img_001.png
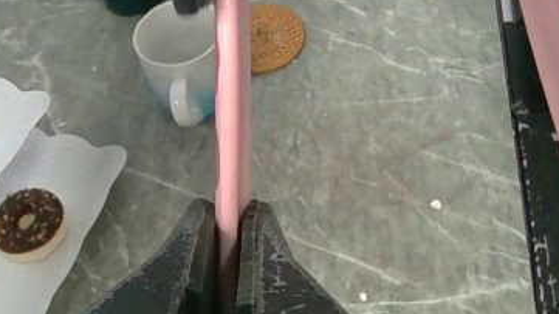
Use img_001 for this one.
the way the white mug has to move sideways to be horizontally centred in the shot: right.
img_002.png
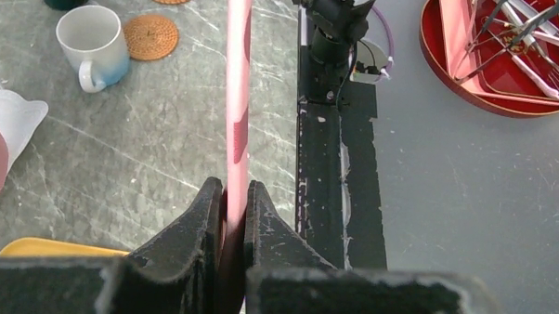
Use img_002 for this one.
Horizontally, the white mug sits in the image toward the left.
